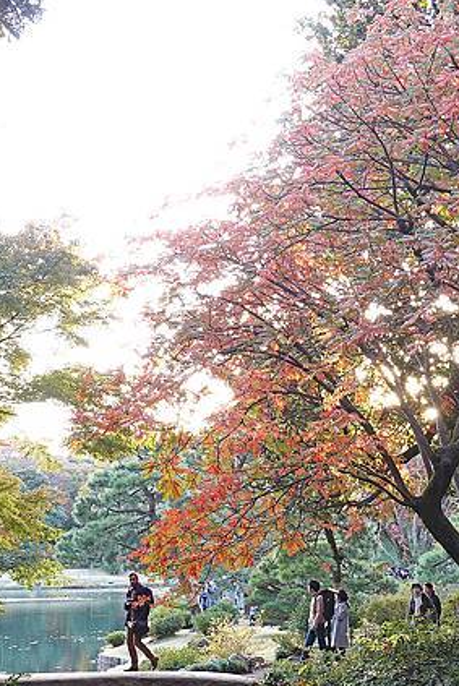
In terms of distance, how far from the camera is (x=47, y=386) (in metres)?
10.1

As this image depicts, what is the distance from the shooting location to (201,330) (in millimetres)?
7408

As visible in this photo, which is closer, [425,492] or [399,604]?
[425,492]

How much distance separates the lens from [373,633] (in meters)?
10.8

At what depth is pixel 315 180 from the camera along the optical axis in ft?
22.3

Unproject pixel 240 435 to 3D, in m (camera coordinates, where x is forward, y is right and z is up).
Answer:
(8.28, 0.10, -0.85)

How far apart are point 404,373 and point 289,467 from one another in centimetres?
160

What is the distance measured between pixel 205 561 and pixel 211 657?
623 cm

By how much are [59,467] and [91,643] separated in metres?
15.7

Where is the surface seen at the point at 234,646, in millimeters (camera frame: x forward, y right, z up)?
(14275, 74, -4837)

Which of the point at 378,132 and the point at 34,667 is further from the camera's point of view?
the point at 34,667

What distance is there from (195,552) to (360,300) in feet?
9.30

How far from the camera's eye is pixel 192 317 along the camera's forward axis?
743cm

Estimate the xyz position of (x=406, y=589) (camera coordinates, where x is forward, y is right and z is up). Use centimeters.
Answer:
(1753, 348, -485)

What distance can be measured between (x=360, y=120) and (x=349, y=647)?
279 inches

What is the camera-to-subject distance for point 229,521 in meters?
8.18

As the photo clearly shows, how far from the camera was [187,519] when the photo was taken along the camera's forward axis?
7.76m

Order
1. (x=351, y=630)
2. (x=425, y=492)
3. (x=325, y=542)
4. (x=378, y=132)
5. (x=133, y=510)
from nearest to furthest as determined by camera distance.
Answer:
(x=378, y=132)
(x=425, y=492)
(x=351, y=630)
(x=325, y=542)
(x=133, y=510)

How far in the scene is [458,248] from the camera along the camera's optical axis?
21.1 ft

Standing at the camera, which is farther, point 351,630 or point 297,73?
point 351,630

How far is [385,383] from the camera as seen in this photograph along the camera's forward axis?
30.2ft

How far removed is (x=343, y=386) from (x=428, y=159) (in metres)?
1.92

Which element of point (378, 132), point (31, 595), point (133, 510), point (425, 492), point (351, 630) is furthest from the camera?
point (31, 595)
